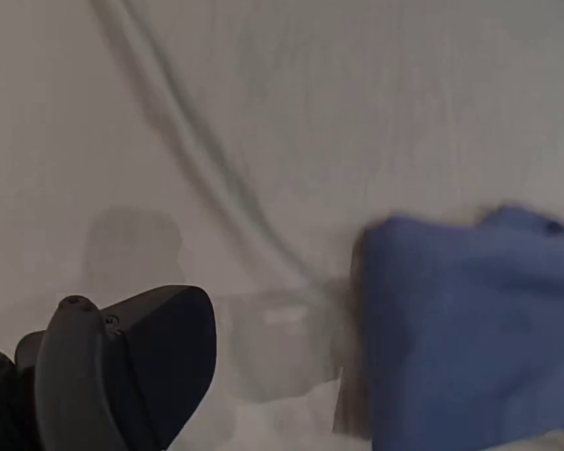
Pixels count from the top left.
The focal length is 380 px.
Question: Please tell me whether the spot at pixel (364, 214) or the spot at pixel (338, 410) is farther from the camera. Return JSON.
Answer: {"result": "spot at pixel (364, 214)"}

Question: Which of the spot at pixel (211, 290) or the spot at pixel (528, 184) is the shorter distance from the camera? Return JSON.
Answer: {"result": "spot at pixel (211, 290)"}

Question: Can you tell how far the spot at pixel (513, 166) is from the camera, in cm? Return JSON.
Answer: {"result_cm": 29.1}

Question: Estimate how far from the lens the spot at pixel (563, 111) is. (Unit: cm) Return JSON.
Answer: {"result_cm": 34.8}

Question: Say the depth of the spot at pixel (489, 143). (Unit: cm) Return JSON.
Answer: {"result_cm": 29.2}

